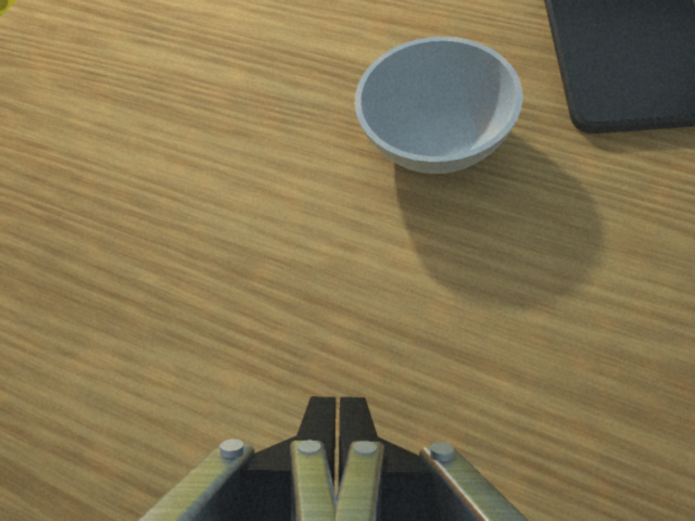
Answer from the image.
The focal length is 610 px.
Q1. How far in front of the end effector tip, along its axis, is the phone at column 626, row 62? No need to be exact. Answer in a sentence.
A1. The axial distance from the jaws to the phone at column 626, row 62 is 8 in.

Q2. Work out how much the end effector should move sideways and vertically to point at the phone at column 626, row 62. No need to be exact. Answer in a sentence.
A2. The alignment correction needed for the phone at column 626, row 62 in the gripper frame is 6 in to the right and 4 in up.

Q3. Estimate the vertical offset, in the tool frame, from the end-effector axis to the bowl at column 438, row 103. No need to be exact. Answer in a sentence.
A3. To bring the jaws onto the bowl at column 438, row 103 vertically in the wrist view, the gripper should travel 3 in up.

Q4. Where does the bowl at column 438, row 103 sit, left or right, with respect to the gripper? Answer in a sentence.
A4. Relative to the gripper, the bowl at column 438, row 103 is on the right.

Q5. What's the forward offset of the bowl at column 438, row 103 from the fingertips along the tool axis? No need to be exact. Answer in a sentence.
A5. To be level with the bowl at column 438, row 103, the gripper must still advance 8 in.

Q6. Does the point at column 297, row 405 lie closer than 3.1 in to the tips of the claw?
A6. Nope

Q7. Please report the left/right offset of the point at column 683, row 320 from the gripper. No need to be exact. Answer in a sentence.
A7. Centering the tool tip on the point at column 683, row 320 calls for a sideways translation of 6 in to the right.

